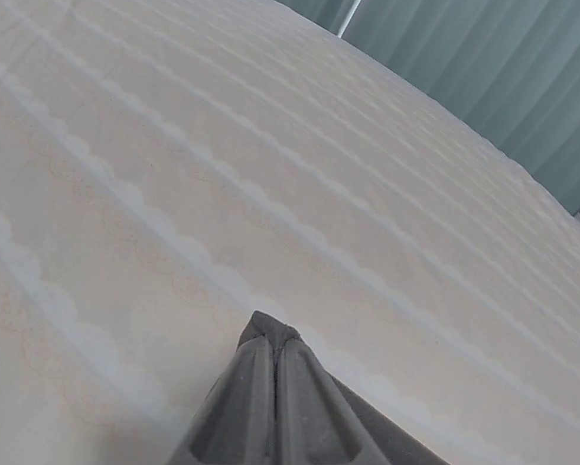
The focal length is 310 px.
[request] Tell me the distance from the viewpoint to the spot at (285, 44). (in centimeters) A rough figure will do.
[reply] 57 cm.
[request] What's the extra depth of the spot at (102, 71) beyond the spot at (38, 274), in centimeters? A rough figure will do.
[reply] 12 cm.
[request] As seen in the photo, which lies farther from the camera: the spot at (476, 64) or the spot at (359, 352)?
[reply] The spot at (476, 64).
